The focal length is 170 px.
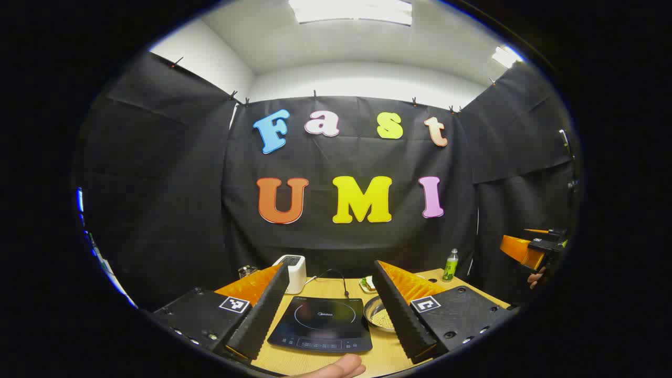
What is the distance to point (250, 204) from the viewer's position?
90.5 centimetres

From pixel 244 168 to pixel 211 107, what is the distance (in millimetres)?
547

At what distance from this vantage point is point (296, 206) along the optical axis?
91.8 centimetres

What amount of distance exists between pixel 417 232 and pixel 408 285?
91.6 centimetres

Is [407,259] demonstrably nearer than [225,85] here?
Yes

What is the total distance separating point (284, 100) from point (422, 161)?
3.474 ft

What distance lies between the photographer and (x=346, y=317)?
0.387m

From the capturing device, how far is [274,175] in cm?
93.9

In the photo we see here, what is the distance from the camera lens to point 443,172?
90.7cm

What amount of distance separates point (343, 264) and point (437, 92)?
78.08 inches

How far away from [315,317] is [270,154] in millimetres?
965

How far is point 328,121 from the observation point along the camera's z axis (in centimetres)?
98.9

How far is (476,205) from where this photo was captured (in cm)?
84.1

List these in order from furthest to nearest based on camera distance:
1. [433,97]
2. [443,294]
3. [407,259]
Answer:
[433,97], [407,259], [443,294]

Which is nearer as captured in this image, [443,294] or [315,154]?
[443,294]

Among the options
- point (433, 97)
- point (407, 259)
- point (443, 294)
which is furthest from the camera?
point (433, 97)

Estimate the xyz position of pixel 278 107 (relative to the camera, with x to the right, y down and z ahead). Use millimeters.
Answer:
(-391, -674, 999)

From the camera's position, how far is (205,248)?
0.670 meters

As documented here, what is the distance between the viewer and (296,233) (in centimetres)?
89.1

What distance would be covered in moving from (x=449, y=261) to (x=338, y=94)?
54.58 inches

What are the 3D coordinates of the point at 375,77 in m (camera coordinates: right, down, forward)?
(0.490, -1.528, 1.500)

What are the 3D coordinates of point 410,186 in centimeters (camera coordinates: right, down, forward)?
(45.5, -3.8, 92.9)
